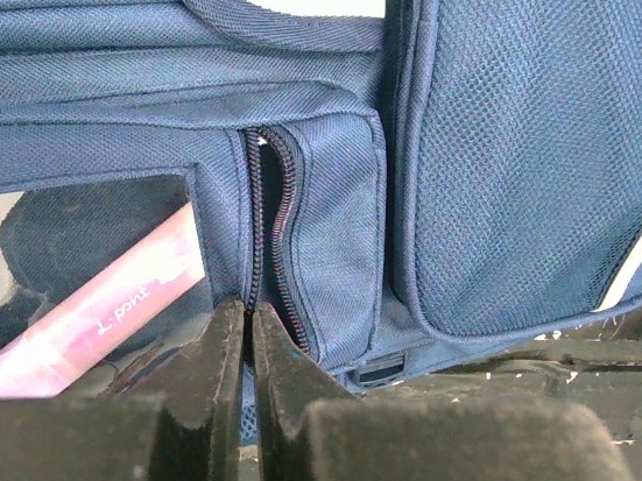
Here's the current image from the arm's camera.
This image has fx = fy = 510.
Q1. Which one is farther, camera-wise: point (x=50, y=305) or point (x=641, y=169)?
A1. Point (x=641, y=169)

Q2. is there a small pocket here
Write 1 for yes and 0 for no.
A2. 1

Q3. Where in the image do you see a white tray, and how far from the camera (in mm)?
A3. Can't see any white tray

